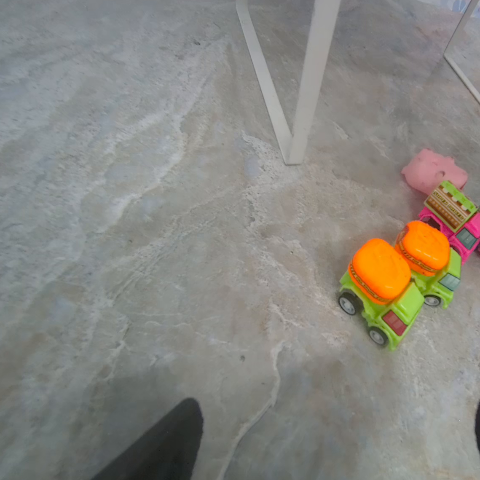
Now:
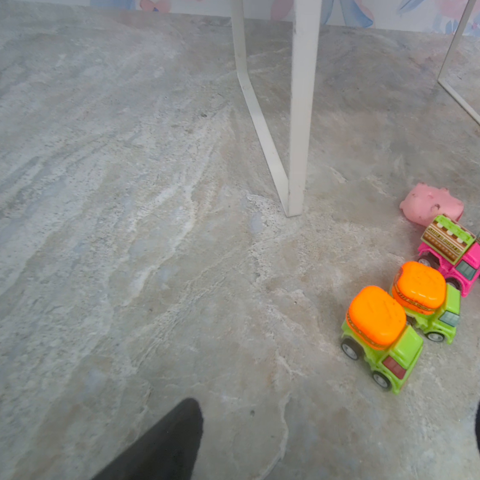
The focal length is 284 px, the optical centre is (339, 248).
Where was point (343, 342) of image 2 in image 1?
[341, 296]
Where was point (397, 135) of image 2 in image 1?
[402, 102]
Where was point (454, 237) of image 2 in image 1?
[459, 204]
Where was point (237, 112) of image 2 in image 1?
[234, 47]
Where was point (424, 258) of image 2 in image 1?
[426, 222]
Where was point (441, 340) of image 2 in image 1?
[436, 304]
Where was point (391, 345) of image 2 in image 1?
[394, 299]
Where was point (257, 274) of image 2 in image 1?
[252, 219]
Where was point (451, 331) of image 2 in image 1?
[449, 295]
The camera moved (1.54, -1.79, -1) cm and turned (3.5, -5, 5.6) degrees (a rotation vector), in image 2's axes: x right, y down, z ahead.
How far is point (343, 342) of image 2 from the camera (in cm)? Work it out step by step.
Match in image 1: (341, 296)
Lens distortion: small, but non-square pixels can throw off triangulation
Depth ≈ 16.5 cm
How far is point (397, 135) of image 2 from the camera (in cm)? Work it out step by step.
Match in image 1: (402, 102)
Lens distortion: small, but non-square pixels can throw off triangulation
Depth ≈ 31.8 cm
